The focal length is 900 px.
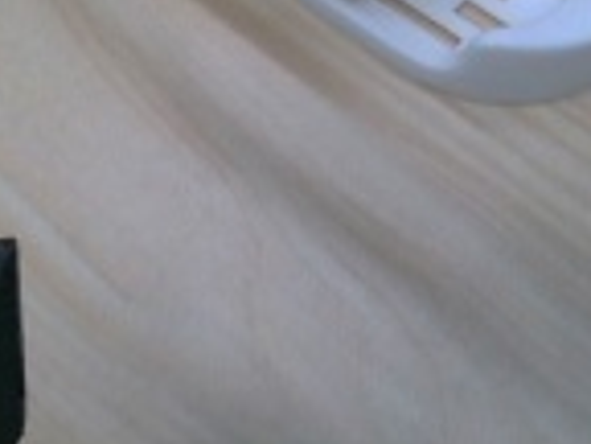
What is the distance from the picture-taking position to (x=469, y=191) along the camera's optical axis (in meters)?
0.164

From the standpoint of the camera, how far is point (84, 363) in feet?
0.483

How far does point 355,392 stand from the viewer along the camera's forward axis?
0.146 meters

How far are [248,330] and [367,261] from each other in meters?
0.024

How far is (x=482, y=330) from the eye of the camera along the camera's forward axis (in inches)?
5.98

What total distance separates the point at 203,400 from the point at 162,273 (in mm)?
24

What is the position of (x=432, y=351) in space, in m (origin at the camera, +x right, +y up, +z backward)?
(0.023, -0.022, -0.150)

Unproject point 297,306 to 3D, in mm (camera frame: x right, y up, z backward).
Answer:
(0, -14, -153)

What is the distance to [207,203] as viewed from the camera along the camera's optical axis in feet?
0.532

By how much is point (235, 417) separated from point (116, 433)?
1.9 centimetres

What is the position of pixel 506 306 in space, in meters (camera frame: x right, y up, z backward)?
(0.036, -0.014, -0.154)

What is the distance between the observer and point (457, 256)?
0.158 meters

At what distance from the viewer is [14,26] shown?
18.0cm

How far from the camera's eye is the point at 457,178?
0.543 ft

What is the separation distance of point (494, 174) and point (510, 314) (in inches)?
1.09

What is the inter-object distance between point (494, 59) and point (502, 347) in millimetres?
52

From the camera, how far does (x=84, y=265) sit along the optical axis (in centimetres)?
15.6

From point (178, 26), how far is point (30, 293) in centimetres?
6.3
